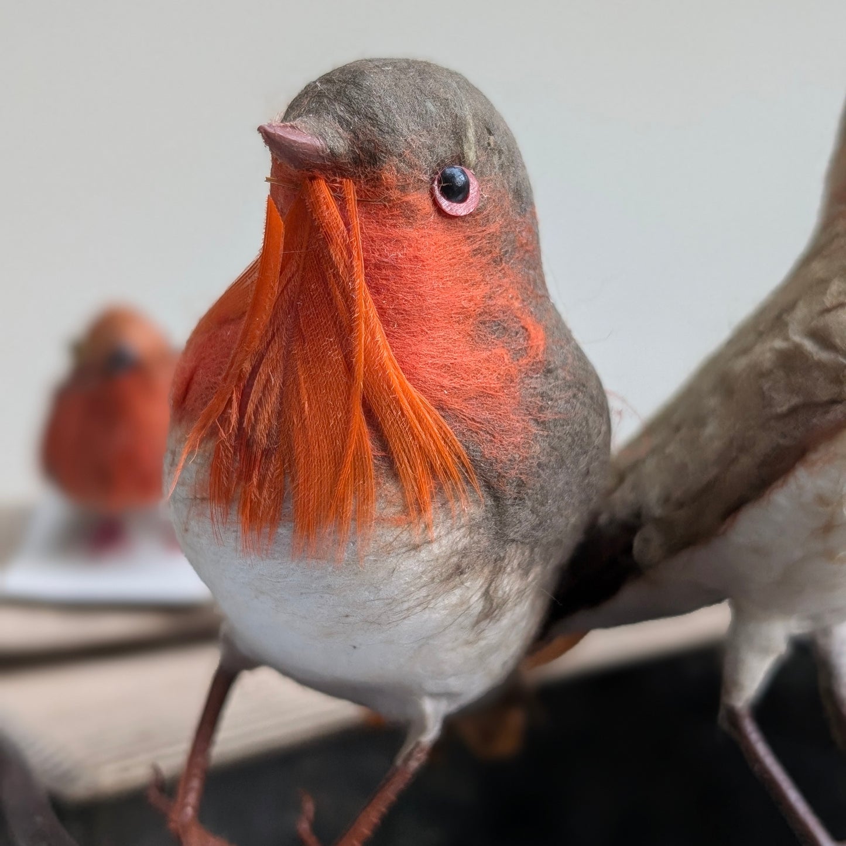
Tell me if the orange feather plume would slide into a 0.8 inches opening without touching the sides. True or false?
False.
Give an estimate of the overall length of the orange feather plume. A rough figure will do.
2 inches.
Which object has the greater depth, the pink eye ring or the felted bird seen at (113, 417)?
The felted bird.
